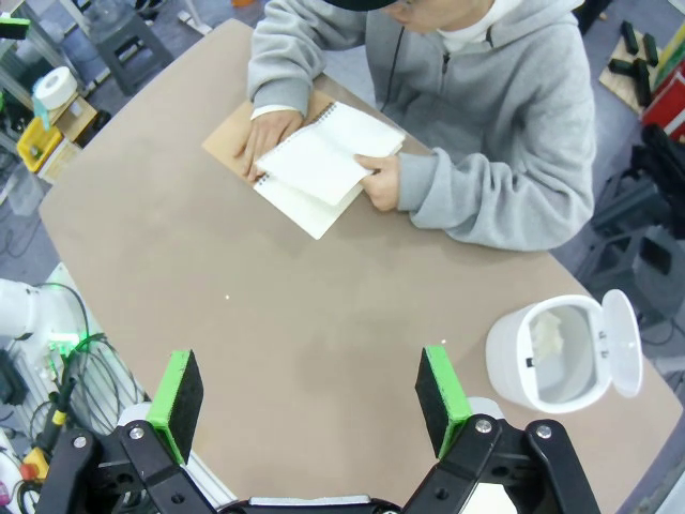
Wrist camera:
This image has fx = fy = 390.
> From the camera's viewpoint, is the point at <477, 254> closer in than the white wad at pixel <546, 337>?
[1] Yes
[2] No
[2]
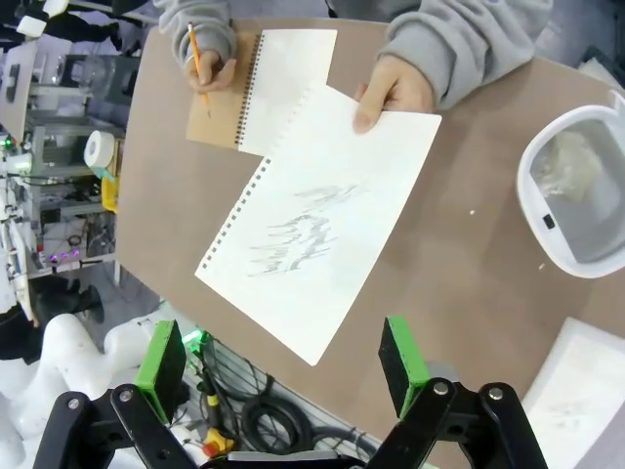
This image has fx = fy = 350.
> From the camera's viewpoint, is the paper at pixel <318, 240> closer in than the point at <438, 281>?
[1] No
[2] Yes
[2]
